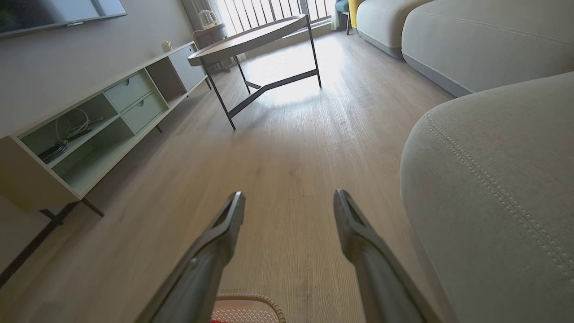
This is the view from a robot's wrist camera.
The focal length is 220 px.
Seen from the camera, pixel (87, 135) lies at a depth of 1.149m.
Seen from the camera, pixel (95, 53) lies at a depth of 1.564m.
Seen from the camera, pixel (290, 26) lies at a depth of 1.163m.
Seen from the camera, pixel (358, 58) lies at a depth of 1.760m.
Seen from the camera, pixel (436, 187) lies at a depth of 0.342m.
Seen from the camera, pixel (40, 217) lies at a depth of 1.140m.
